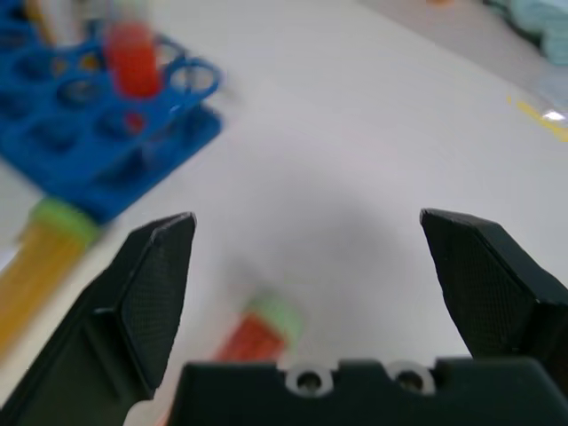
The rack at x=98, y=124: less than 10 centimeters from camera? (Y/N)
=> N
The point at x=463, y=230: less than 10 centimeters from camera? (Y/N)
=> Y
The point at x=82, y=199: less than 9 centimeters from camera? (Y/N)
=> N
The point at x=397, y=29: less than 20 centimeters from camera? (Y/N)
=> N
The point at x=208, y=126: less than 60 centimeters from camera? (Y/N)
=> Y
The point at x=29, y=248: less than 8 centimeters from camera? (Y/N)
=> N
